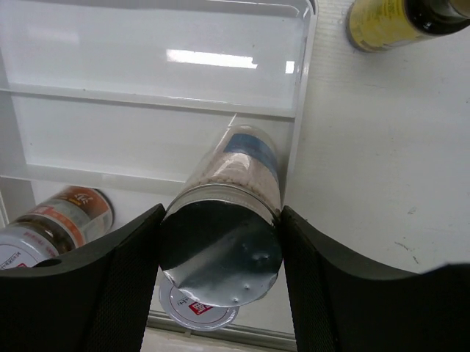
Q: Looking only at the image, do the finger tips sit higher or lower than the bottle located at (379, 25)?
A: lower
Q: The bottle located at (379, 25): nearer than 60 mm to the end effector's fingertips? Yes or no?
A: no
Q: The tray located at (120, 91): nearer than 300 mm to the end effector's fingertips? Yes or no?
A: yes
